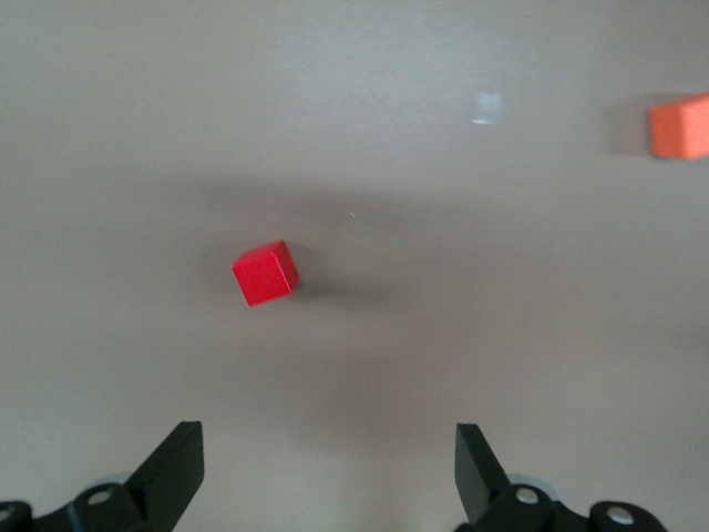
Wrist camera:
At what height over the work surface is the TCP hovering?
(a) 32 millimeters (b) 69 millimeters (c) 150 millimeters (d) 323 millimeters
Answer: d
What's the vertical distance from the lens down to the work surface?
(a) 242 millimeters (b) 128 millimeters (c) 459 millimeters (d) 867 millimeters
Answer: c
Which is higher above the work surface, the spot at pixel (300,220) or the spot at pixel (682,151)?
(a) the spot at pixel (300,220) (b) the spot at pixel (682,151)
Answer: b
